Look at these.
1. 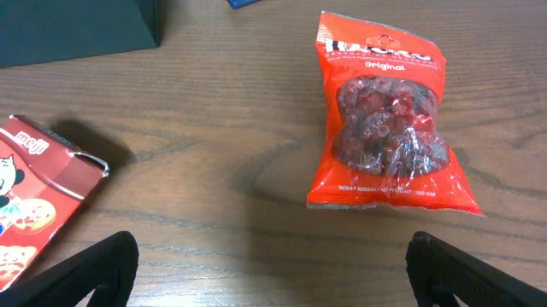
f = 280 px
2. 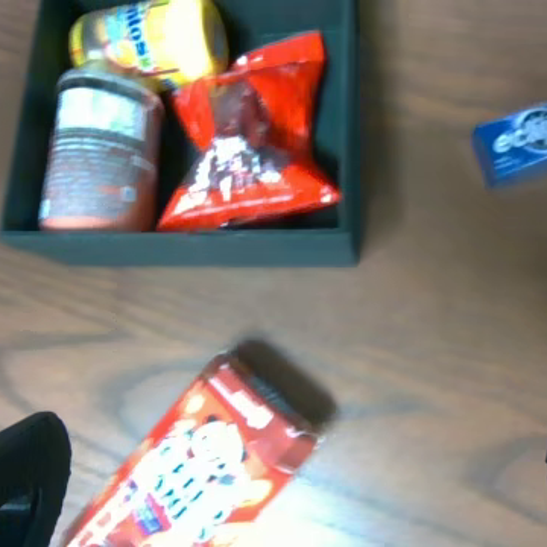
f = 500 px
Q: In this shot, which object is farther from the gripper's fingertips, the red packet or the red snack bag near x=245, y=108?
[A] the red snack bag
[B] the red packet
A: A
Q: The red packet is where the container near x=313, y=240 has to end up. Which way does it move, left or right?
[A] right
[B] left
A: B
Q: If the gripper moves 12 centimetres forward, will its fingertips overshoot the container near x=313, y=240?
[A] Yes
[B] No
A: B
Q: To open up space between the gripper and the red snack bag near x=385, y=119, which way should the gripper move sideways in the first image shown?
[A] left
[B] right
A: A
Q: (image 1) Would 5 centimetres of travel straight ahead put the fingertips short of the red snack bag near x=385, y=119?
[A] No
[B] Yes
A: B
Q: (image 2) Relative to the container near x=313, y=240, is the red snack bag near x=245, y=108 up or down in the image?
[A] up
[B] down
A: A
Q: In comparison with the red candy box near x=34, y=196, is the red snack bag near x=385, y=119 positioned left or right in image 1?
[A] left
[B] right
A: B
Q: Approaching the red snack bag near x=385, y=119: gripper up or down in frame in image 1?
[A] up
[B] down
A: A
